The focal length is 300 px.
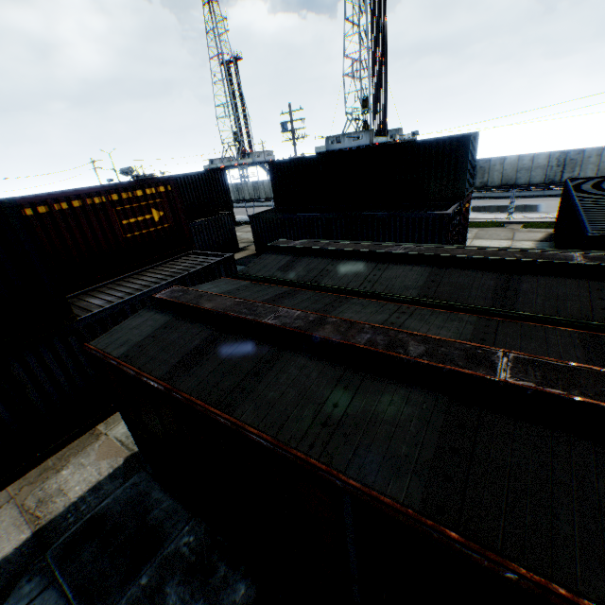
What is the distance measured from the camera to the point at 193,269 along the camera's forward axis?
1034cm

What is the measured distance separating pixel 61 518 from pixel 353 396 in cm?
711

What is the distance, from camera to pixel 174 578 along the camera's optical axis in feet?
16.5

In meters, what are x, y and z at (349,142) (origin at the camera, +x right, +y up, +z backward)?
(6.55, 22.43, -42.34)

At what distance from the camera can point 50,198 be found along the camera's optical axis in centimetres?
888

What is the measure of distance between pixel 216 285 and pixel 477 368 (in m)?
5.44

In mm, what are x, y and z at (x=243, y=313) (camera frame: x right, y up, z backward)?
(-942, -173, -4824)

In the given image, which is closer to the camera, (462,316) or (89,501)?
(462,316)

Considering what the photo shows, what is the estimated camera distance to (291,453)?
286 cm

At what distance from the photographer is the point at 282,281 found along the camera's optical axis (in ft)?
22.8

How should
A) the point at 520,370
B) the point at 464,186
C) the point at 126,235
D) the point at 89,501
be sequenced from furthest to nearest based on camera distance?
1. the point at 464,186
2. the point at 126,235
3. the point at 89,501
4. the point at 520,370

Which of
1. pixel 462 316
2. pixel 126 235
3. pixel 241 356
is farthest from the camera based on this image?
pixel 126 235

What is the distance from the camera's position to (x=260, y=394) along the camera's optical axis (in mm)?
3514

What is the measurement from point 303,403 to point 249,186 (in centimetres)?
5313

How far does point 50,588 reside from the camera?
5125 mm

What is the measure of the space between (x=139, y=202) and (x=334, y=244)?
25.4 ft

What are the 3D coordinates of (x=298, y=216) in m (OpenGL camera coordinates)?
(-0.25, 5.07, -17.73)

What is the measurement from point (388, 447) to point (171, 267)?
10.7m

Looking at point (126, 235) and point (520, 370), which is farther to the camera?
point (126, 235)

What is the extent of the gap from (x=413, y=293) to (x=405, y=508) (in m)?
3.78

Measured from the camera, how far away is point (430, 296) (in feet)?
17.2

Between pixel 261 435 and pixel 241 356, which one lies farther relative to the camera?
pixel 241 356

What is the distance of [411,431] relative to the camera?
2.76 m
